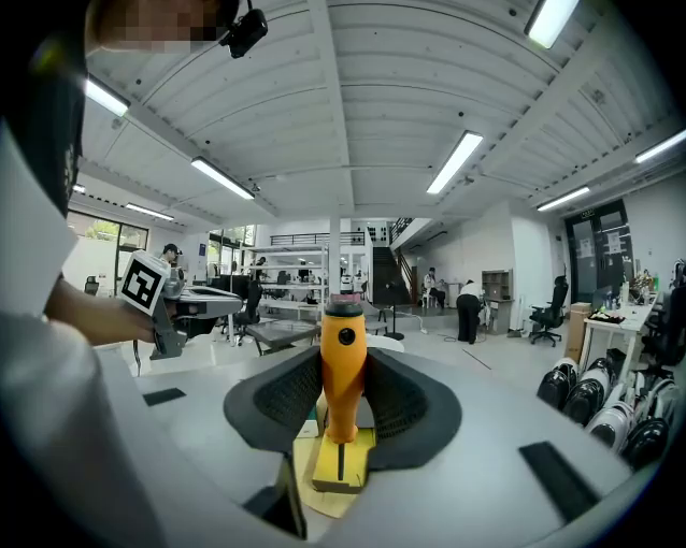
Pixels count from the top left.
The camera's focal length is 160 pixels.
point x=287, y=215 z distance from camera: 392 centimeters.
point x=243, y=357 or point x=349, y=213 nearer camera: Point x=243, y=357.
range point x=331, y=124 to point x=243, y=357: 336 centimeters.
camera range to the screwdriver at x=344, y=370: 10 centimeters.
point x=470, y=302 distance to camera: 248 centimeters.
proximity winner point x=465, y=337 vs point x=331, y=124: Point x=331, y=124.
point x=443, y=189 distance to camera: 264 centimeters.
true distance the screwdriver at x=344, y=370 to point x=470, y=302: 333 centimeters.
